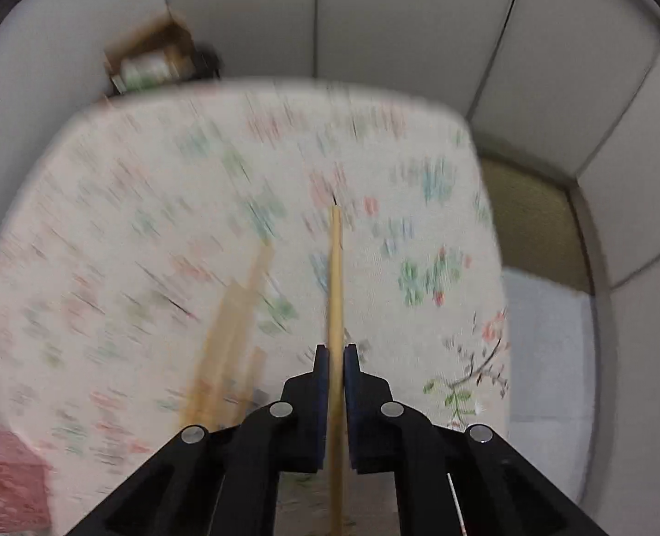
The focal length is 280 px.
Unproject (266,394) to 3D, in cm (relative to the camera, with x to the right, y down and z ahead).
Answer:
(-3.4, 6.7, 13.8)

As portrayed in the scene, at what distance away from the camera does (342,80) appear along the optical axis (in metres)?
0.600

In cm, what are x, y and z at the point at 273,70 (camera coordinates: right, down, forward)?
(-14.7, -51.4, 59.6)

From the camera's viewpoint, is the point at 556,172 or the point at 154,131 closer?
the point at 154,131

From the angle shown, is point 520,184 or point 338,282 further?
point 520,184

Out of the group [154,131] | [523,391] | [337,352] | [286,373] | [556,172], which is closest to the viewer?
[337,352]

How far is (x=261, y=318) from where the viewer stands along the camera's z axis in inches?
6.14

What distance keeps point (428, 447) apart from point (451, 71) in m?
0.715

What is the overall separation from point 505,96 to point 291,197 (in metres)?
0.662

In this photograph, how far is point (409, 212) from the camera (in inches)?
7.34

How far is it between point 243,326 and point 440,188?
16.6cm

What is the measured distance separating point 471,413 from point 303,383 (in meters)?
0.105

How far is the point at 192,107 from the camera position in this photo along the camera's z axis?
0.241 m

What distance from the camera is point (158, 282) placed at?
0.537 feet

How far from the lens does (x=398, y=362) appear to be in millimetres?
146

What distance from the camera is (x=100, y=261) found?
16.9 cm

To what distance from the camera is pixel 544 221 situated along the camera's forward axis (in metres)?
0.601

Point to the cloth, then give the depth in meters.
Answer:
(180,330), 0.151 meters

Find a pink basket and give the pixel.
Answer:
(5,479)
